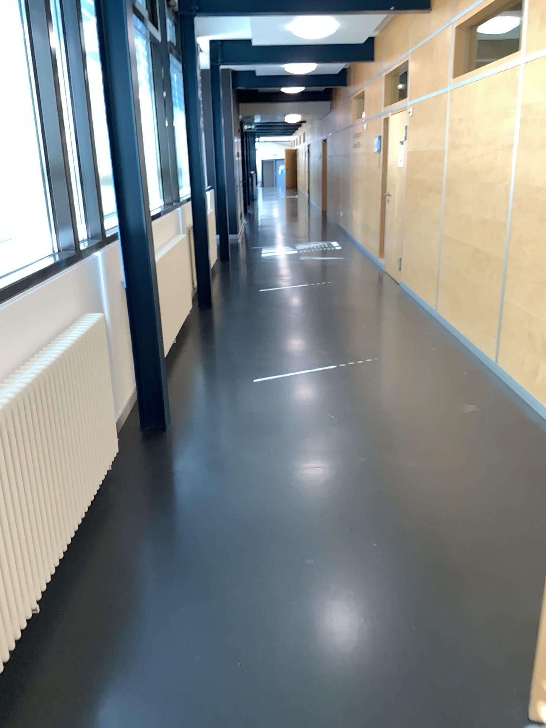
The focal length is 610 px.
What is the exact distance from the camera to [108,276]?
3.44 meters

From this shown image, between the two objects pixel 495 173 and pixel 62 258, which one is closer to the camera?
pixel 62 258

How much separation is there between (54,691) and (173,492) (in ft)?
3.81

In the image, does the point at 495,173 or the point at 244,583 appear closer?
the point at 244,583

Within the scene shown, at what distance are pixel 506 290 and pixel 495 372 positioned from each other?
0.61 metres

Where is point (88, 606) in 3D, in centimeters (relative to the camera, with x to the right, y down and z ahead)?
(-66, 90, 219)

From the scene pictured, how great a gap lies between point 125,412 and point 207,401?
673mm

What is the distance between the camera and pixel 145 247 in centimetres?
341

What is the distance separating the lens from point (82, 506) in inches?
102

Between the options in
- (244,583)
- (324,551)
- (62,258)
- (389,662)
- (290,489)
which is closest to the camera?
(389,662)

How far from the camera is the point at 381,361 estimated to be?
185 inches

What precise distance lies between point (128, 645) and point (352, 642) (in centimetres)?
74

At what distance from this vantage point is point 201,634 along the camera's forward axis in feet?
6.75

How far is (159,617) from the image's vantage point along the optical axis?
213cm

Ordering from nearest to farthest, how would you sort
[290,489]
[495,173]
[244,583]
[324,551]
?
[244,583] < [324,551] < [290,489] < [495,173]

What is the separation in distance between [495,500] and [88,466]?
1847mm

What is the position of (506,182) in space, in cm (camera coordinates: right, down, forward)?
(159, -118, 412)

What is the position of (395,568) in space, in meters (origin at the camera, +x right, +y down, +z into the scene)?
(0.48, 0.82, 2.35)

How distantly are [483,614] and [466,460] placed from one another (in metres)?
1.16

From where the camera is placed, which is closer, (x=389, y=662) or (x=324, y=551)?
(x=389, y=662)

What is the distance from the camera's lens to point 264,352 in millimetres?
4957

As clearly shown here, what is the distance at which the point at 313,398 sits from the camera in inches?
160

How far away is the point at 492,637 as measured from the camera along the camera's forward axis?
6.61ft
